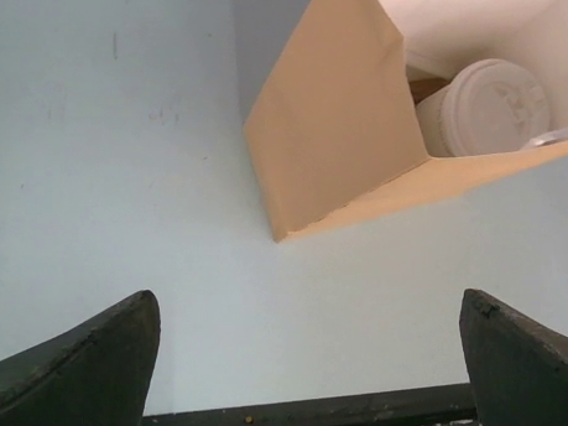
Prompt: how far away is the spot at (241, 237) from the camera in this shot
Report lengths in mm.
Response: Looks like 476mm.

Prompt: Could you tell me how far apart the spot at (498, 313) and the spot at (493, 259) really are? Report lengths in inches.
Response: Somewhere around 18.0in.

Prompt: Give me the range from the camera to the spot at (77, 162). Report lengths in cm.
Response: Depth: 45.1cm.

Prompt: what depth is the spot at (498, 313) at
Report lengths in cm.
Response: 11.5cm from the camera.

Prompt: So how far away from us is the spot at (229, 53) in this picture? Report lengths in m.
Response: Approximately 0.504m.

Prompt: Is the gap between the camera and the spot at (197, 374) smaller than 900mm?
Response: yep

